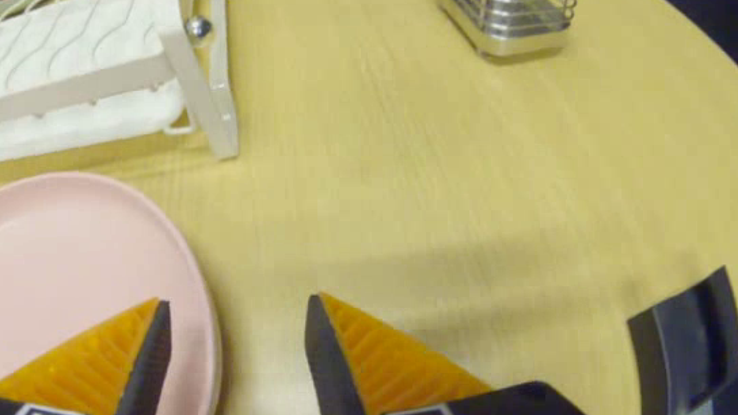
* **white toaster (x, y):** Can't see any white toaster
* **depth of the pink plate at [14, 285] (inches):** 7
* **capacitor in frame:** No
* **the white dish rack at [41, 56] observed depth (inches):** 11
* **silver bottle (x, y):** No silver bottle in view
